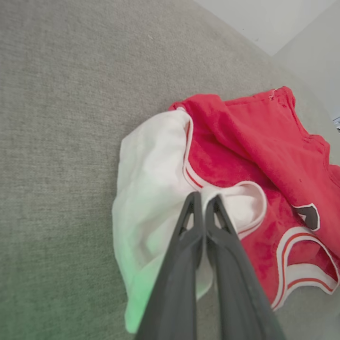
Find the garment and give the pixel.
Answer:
[280,156]

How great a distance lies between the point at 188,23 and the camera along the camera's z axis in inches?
10.25

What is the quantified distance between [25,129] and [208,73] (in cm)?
17.3

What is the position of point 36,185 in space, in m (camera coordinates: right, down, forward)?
(-0.068, 0.008, 0.130)

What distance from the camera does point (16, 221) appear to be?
4.81 inches

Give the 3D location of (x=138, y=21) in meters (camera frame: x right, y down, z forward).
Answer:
(-0.029, -0.138, 0.216)

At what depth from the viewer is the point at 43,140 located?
0.138 meters

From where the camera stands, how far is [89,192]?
0.142 metres

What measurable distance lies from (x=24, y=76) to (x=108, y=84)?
0.049 meters

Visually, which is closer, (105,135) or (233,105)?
(105,135)

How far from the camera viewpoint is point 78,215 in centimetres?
13.5

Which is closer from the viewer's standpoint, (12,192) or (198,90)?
(12,192)

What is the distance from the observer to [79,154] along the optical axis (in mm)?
145

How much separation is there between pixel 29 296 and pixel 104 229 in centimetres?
4.4

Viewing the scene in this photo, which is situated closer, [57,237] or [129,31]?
[57,237]

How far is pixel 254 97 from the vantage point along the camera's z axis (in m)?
0.263

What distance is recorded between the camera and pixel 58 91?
0.152 m

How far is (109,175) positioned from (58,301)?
69 millimetres
